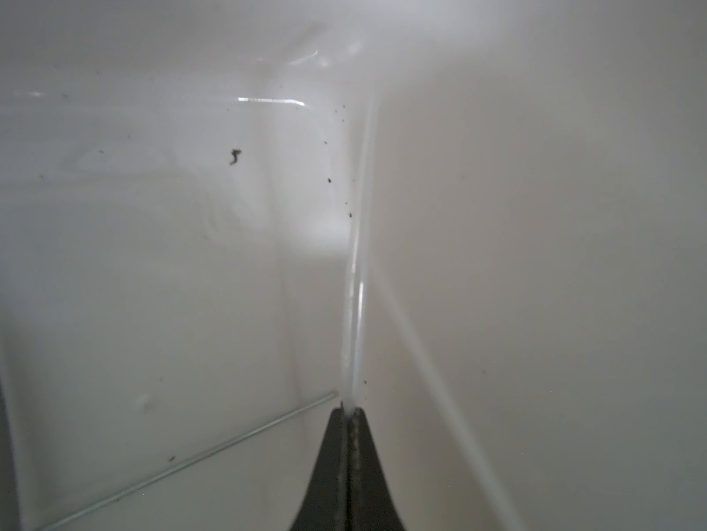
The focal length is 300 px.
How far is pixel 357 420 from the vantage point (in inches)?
3.46

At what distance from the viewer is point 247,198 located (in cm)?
10.0

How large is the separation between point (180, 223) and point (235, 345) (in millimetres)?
44

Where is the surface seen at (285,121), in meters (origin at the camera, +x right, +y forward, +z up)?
(-0.023, 0.098, 0.045)

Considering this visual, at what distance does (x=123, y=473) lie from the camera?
0.100 meters

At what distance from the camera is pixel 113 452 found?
3.83 inches

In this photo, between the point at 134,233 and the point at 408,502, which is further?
the point at 408,502

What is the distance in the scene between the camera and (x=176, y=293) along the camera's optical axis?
3.79 inches

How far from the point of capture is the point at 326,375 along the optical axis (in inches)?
5.04

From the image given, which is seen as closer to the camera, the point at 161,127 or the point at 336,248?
the point at 161,127

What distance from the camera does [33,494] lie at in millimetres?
90

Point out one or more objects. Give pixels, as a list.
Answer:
- thin glass stick (359, 275)
- white bin (586, 230)

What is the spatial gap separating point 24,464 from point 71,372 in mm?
28

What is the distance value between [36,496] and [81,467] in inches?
0.49

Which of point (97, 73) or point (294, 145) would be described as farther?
point (294, 145)

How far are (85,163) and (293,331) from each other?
0.080 metres

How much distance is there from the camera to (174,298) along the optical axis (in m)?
0.096

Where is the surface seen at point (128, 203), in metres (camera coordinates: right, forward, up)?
(-0.066, 0.086, 0.017)
